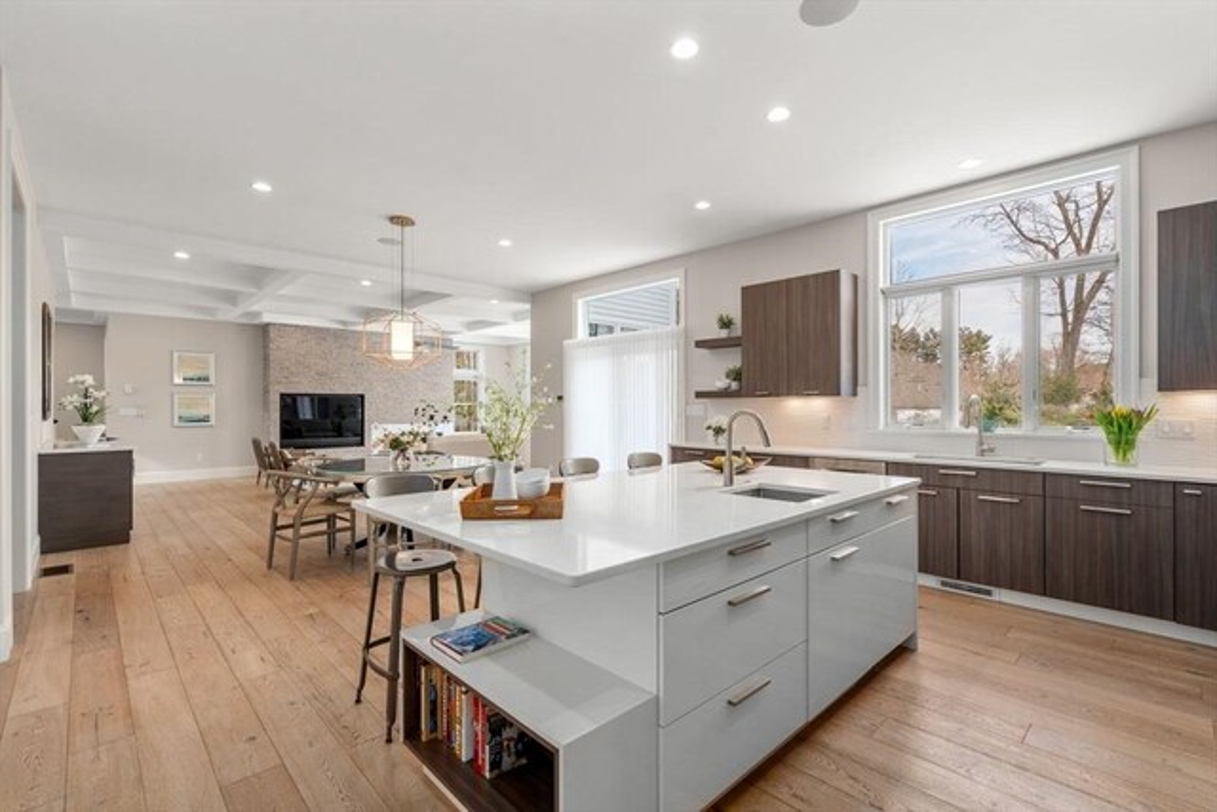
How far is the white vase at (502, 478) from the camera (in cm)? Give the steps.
Edges: (503, 460), (504, 500)
Physical size ≈ 13.5 cm
Size in the image = √((504 − 503)² + (500 − 460)²) = 40 px
Focal length ≈ 580 px
Depth = focal length × physical size ÷ size in the image = 580 × 13.5 ÷ 40 = 195.8 cm
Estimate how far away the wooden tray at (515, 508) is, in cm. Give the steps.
Edges: (459, 502), (563, 501)
Physical size ≈ 34.7 cm
Size in the image = √((563 − 459)² + (502 − 501)²) = 104 px
Depth = focal length × physical size ÷ size in the image = 580 × 34.7 ÷ 104 = 193.5 cm
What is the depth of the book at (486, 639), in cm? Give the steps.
Edges: (430, 642), (531, 632)
Physical size ≈ 32.6 cm
Size in the image = √((531 − 430)² + (642 − 632)²) = 101 px
Depth = focal length × physical size ÷ size in the image = 580 × 32.6 ÷ 101 = 187.2 cm
